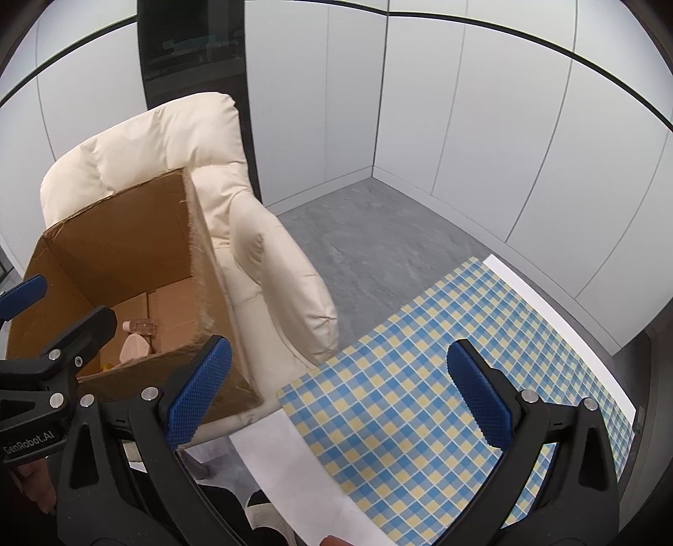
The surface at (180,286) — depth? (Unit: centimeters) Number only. 41.8
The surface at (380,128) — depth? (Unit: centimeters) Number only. 131.2
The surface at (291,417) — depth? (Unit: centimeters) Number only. 26.0
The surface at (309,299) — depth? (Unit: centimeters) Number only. 30.9
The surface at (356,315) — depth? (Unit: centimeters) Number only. 90.1
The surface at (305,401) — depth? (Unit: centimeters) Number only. 27.5
